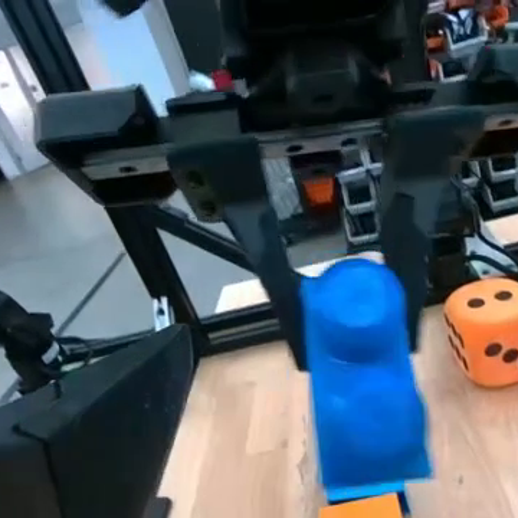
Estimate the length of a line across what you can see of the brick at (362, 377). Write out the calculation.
Real size ≈ 2.9 cm
Opposite edges: (311, 384), (414, 371)
Apparent size = √((414 - 311)² + (384 - 371)²) = 104 px
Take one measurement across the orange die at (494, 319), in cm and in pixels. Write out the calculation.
Real size ≈ 10.9 cm
Opposite edges: (494, 278), (494, 387)
Apparent size = 387 - 278 = 109 px
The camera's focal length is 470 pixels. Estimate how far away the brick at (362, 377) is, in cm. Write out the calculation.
Depth = focal length · real size / apparent size = 470 · 2.9 / 104 = 13.1 cm
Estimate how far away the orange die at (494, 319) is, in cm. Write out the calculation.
Depth = focal length · real size / apparent size = 470 · 10.9 / 109 = 47.0 cm
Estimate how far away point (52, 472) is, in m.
0.059
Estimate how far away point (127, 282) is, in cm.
289.9
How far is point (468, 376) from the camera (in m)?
0.473
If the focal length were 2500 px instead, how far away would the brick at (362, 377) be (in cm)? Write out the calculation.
Depth = focal length · real size / apparent size = 2500 · 2.9 / 104 = 69.7 cm
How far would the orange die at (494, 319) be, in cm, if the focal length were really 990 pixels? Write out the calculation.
Depth = focal length · real size / apparent size = 990 · 10.9 / 109 = 99.0 cm
